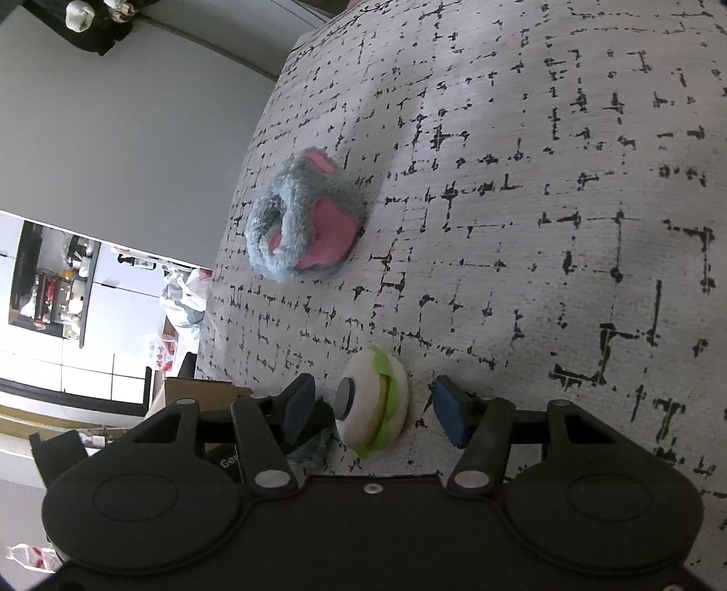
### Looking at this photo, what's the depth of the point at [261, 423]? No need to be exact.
Around 78 mm

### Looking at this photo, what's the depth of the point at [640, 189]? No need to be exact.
Around 99 mm

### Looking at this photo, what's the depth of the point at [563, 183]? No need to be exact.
Around 128 mm

